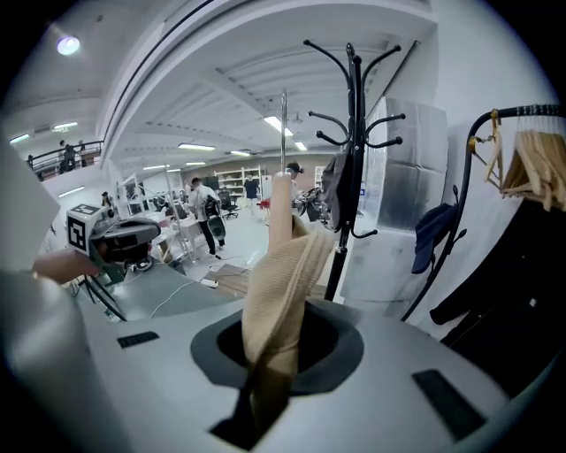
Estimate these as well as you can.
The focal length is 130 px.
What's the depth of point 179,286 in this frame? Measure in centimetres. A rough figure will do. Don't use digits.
One hundred forty-nine centimetres
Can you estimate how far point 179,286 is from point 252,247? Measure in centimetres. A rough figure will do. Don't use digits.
One hundred seventy-two centimetres
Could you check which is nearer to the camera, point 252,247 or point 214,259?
Point 214,259
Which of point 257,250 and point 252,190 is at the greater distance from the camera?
Point 252,190
